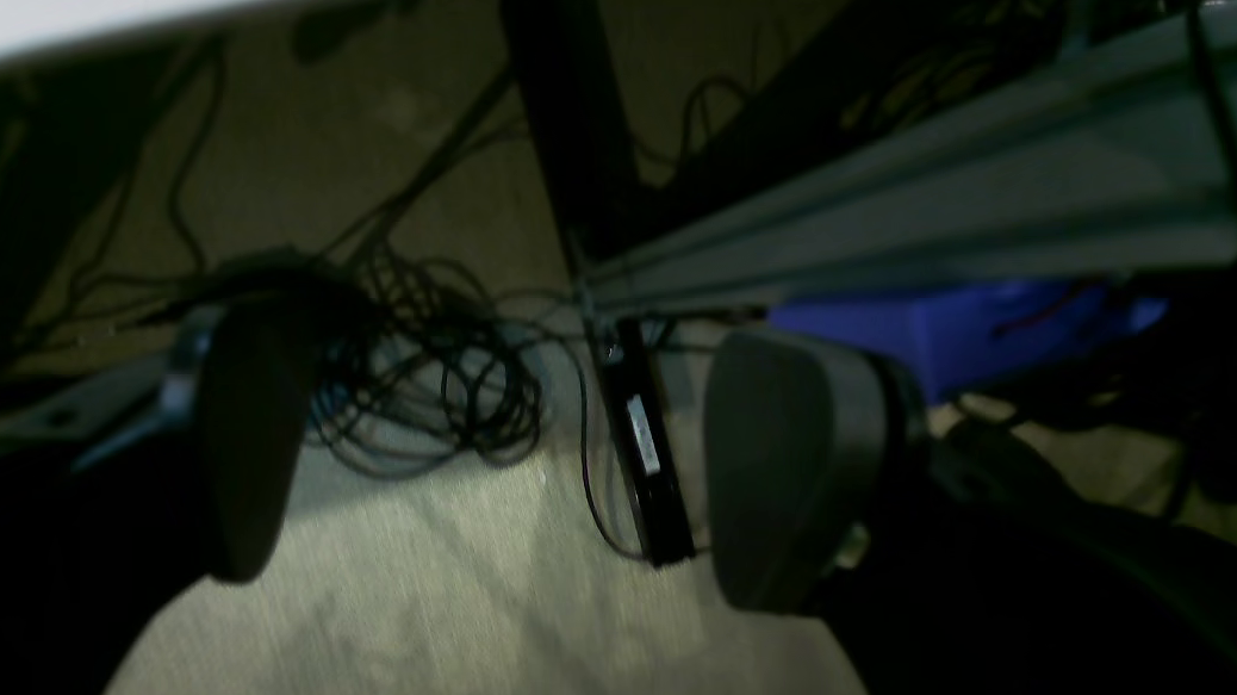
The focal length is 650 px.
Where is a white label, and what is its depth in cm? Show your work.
Pixel: (636, 402)
Opposite edges: (633, 397), (653, 474)
Size in the image = √((653 − 633)² + (474 − 397)²) = 80 px
Real size ≈ 11.2 cm
Depth = focal length × real size / size in the image = 650 × 11.2 / 80 = 91.0 cm
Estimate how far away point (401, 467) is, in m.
0.930
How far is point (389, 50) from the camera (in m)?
0.844
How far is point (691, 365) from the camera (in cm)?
95.4
